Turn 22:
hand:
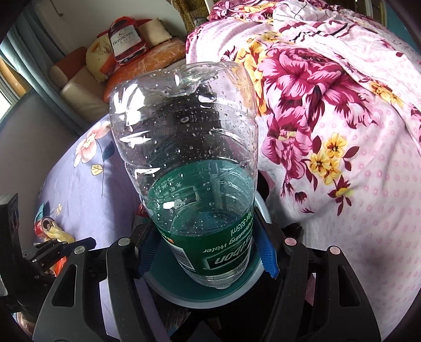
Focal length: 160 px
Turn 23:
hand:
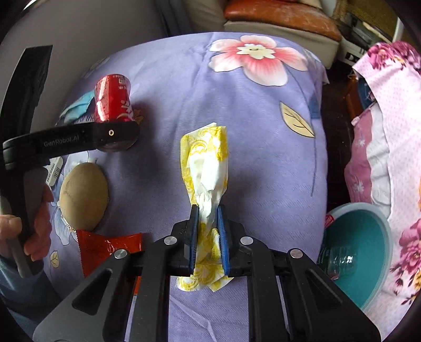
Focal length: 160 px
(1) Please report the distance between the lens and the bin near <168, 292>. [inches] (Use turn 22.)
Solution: Roughly 7.7 inches
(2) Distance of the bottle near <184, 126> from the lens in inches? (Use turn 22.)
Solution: Roughly 2.6 inches
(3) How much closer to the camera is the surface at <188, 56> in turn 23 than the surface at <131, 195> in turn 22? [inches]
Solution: 2.8 inches
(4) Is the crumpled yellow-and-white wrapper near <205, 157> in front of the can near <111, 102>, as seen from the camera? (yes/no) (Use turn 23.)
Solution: Yes
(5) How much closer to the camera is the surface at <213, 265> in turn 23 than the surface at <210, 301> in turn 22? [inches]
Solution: 2.9 inches
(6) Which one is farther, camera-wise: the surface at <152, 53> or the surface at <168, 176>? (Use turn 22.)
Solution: The surface at <152, 53>
